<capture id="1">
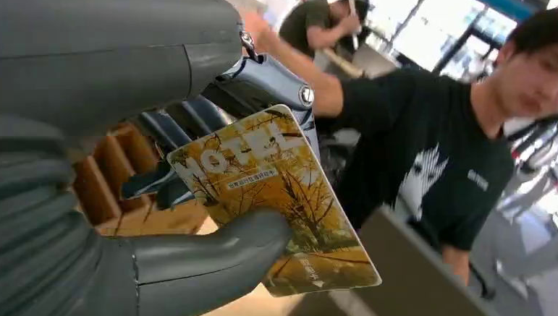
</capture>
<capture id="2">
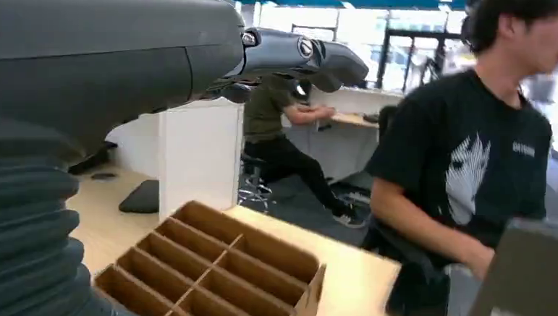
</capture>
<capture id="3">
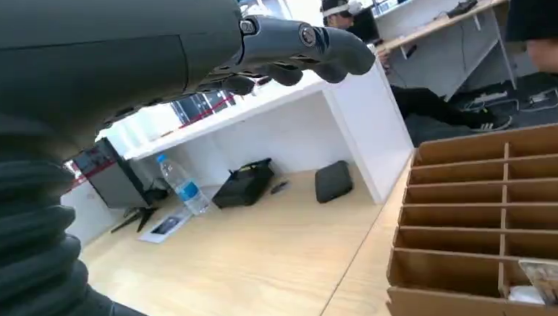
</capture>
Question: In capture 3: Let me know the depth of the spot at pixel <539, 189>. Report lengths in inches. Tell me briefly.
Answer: 11.9 inches.

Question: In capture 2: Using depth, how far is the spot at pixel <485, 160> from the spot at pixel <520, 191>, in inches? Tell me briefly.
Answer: The distance is about 3.8 inches.

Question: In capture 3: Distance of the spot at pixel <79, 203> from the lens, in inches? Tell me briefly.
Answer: Its depth is about 59.0 inches.

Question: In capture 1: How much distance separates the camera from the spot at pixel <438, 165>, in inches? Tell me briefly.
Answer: The camera is 23.8 inches from the spot at pixel <438, 165>.

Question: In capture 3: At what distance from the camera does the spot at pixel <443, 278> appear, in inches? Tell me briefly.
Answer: Roughly 12.2 inches from the viewpoint.

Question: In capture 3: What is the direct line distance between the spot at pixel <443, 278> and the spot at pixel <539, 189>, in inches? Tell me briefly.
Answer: Close to 5.1 inches.

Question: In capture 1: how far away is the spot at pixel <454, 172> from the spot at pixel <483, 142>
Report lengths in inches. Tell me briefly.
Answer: Best guess: 3.1 inches.

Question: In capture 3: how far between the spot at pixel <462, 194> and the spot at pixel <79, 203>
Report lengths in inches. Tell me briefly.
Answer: Around 64.4 inches, point to point.

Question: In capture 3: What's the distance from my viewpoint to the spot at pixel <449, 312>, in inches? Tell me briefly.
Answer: 10.5 inches.

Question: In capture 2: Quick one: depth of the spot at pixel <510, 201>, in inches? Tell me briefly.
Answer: Depth: 23.7 inches.

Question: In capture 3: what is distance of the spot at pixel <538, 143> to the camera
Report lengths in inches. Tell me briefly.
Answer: The depth is 13.0 inches.

